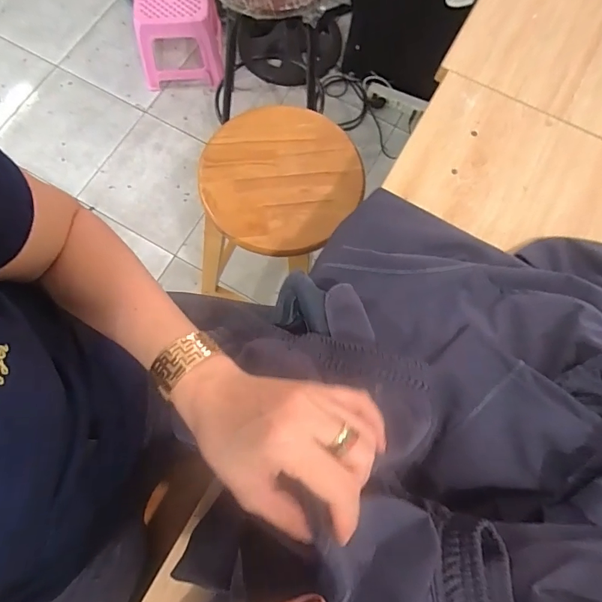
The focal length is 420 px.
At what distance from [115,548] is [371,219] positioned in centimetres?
46.4

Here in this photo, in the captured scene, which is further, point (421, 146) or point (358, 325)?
point (421, 146)

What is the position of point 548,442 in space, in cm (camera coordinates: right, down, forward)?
(22.1, 12.6, 40.4)

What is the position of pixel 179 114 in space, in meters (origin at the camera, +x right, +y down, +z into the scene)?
(-0.433, -0.660, 1.421)

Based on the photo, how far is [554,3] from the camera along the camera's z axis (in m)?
0.620

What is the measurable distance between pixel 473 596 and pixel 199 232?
1.181 m

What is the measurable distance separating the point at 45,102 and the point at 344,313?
1.547 m

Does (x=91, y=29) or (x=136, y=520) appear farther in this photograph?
(x=91, y=29)

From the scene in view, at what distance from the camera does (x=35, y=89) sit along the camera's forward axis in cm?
140.4

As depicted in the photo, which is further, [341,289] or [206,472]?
[206,472]

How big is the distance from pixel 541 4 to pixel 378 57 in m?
0.843

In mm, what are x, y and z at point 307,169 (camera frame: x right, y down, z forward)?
(9, -228, 718)

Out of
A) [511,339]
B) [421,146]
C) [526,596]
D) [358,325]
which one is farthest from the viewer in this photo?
[421,146]

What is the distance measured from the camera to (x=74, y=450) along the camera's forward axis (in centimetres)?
30.1

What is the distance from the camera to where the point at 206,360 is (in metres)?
0.289

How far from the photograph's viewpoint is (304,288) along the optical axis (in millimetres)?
409

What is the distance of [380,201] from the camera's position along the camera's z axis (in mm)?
539

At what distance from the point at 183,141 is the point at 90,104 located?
0.367m

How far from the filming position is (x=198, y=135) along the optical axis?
4.654 feet

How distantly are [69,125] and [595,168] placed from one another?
1509mm

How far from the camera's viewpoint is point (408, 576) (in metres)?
0.305

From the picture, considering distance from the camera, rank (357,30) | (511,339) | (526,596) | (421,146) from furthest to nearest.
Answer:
(357,30)
(421,146)
(511,339)
(526,596)

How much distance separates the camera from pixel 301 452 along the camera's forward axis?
0.227 meters
